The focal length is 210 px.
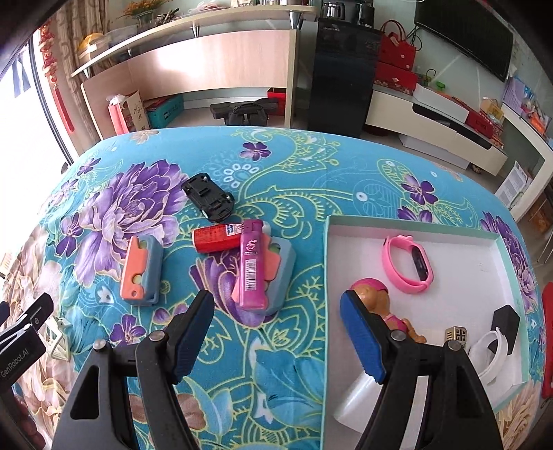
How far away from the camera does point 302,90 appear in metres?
1.144

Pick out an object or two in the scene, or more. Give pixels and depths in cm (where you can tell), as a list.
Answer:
- pink wristband (397, 273): 17.1 cm
- shallow box (466, 271)

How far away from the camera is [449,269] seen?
0.185 m

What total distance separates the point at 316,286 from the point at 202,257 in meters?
0.112

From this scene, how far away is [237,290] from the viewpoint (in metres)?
0.165

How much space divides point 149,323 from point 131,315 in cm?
2.3

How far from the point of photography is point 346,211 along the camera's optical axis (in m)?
0.230

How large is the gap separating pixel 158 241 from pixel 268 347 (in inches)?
6.15

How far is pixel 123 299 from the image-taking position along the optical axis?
0.150 meters

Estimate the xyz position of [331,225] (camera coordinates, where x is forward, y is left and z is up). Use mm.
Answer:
(200, -55, 12)

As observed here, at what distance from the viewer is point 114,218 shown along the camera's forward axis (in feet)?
0.724

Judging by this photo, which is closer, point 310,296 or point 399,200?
point 310,296

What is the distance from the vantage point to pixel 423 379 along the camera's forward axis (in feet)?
0.407

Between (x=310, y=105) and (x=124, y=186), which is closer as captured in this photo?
(x=124, y=186)

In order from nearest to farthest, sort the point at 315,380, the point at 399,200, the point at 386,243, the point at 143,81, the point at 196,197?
the point at 315,380, the point at 386,243, the point at 196,197, the point at 399,200, the point at 143,81

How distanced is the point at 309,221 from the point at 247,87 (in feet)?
4.779

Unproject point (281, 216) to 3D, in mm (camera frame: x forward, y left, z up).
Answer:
(227, -6, 23)

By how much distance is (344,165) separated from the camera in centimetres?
27.0
